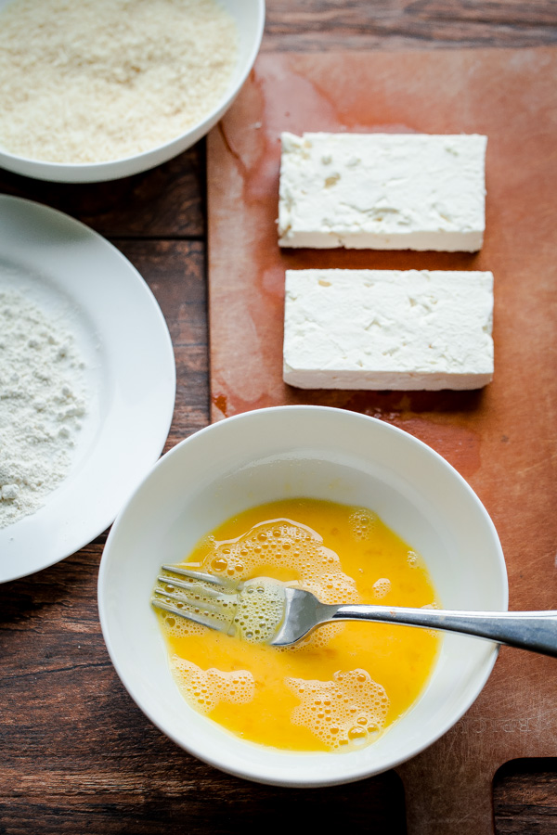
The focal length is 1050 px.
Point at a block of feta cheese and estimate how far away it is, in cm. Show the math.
Pixel: (382, 192)
Edges: (280, 190), (485, 192)
Size in the image = √((485 − 280)² + (192 − 190)²) = 205 px
True size ≈ 9.0 cm
Depth = focal length × true size ÷ size in the image = 1050 × 9.0 ÷ 205 = 46.1 cm
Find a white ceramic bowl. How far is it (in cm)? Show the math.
Pixel: (274, 475)
Edges: (98, 581), (499, 553)
Size in the image = √((499 − 98)² + (581 − 553)²) = 402 px
True size ≈ 15.5 cm
Depth = focal length × true size ÷ size in the image = 1050 × 15.5 ÷ 402 = 40.5 cm
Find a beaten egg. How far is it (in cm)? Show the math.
Pixel: (333, 654)
Edges: (241, 738), (378, 518)
Size in the image = √((378 − 241)² + (738 − 518)²) = 259 px
True size ≈ 10.0 cm
Depth = focal length × true size ÷ size in the image = 1050 × 10.0 ÷ 259 = 40.5 cm
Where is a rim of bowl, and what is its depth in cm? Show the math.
Pixel: (309, 777)
Edges: (242, 413), (354, 780)
Size in the image = √((354 − 242)² + (780 − 413)²) = 384 px
True size ≈ 13.5 cm
Depth = focal length × true size ÷ size in the image = 1050 × 13.5 ÷ 384 = 36.9 cm
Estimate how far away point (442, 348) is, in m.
0.448
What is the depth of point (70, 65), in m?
0.471
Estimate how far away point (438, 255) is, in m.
0.474
